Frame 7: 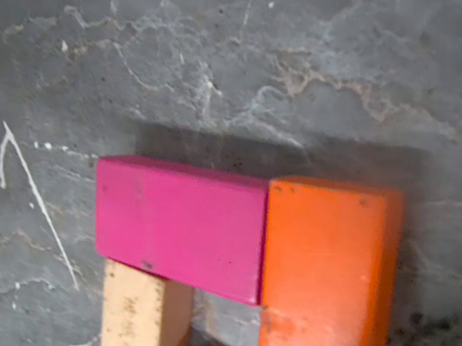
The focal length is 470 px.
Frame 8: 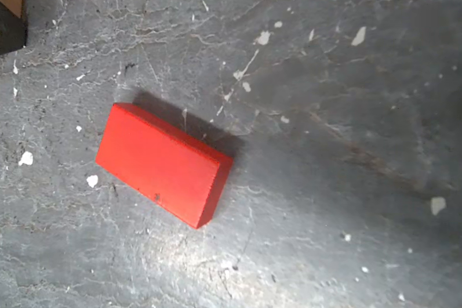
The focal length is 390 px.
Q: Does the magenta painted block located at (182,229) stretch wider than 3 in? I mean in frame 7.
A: No.
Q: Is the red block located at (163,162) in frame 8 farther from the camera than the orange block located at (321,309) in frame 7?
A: Yes.
